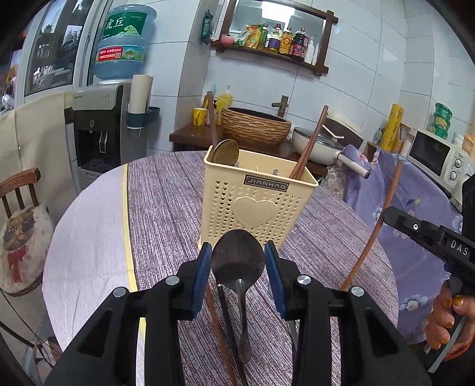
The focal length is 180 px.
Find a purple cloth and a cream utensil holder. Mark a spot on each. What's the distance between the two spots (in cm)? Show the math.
Purple cloth: at (166, 208), depth: about 34.4 cm
Cream utensil holder: at (255, 202), depth: about 22.1 cm
Difference across the image: about 16.4 cm
Depth difference = 34.4 - 22.1 = 12.3 cm
Straight-line distance = sqrt(difference across the image^2 + depth difference^2) = sqrt(16.4^2 + 12.3^2) = 20.5 cm
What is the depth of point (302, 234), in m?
0.367
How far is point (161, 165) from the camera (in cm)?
49.5
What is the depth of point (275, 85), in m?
1.008
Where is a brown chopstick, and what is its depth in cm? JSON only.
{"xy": [214, 312], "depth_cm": 19.6}
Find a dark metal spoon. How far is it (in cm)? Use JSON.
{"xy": [237, 258], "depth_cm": 11.0}
